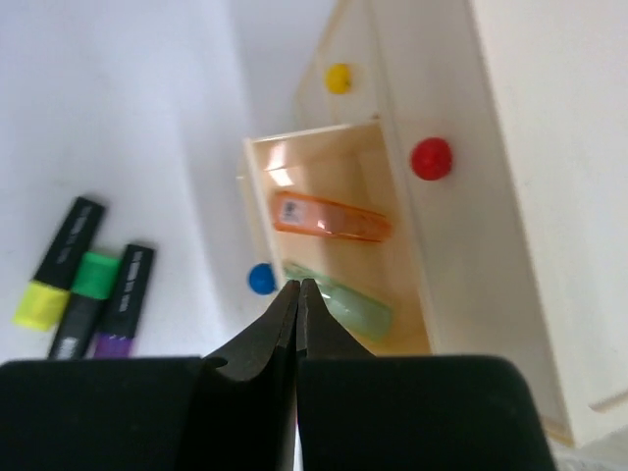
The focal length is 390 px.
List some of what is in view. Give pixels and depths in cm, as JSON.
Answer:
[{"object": "orange highlighter", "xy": [329, 217], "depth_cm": 26.5}, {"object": "blue knob", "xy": [261, 279], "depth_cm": 22.4}]

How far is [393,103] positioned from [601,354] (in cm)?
14.1

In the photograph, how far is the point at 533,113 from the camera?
0.137m

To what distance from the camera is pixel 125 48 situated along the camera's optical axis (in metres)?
0.326

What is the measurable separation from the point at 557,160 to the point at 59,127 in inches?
13.61

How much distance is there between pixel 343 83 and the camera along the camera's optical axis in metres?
0.244

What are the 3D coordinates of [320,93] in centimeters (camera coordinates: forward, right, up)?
(29.3, 0.3, 11.0)

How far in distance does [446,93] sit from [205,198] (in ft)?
0.769

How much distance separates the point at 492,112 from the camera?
13.6 cm

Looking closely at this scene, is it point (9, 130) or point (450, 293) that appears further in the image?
point (9, 130)

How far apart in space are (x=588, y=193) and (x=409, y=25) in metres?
0.103

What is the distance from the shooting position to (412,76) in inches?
6.97

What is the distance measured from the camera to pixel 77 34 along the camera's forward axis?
0.317 m

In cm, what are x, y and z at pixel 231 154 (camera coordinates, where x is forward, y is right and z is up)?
(34.5, -7.5, 7.4)

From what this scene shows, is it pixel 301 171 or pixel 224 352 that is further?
pixel 301 171

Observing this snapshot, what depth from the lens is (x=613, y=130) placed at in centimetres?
14.7

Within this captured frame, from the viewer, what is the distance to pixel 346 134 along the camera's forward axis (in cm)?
22.5

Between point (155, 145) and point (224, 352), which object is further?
point (155, 145)
